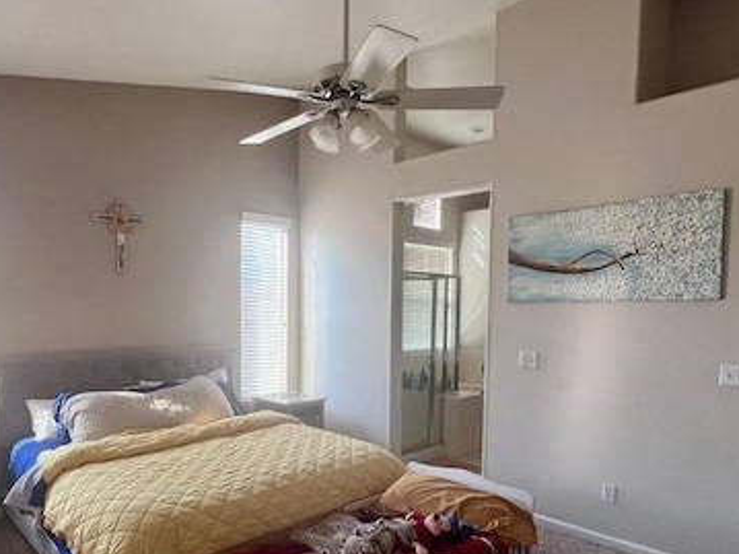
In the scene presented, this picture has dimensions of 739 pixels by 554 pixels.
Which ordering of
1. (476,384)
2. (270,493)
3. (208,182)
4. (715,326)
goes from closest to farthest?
(270,493) → (715,326) → (208,182) → (476,384)

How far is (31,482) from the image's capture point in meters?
2.42

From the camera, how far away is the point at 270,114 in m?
4.92

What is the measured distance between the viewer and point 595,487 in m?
3.43

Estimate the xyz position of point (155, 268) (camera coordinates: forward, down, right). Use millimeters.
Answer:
(4067, -55, -1682)

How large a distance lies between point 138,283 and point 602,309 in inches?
124

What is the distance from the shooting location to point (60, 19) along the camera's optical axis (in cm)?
283

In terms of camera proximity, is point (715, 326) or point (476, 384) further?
point (476, 384)

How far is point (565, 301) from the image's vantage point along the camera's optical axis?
359cm

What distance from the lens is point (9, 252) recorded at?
3.32m

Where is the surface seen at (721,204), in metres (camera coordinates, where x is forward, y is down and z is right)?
(3.15, -0.33, 1.74)

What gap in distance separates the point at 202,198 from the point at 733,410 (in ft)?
12.3

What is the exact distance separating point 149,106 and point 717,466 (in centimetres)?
430

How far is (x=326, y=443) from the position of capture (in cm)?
302

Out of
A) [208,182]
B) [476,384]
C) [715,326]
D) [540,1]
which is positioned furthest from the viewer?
[476,384]

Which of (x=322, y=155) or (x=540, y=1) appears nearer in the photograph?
(x=540, y=1)

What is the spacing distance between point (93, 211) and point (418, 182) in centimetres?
241

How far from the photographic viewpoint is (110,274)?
3806mm

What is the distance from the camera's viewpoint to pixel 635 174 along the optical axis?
340 cm

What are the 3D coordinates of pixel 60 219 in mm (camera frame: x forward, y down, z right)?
(3564, -396, -2152)

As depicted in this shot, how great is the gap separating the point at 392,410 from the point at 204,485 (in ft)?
7.86

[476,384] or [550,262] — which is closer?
[550,262]

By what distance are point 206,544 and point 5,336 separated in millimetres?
2278
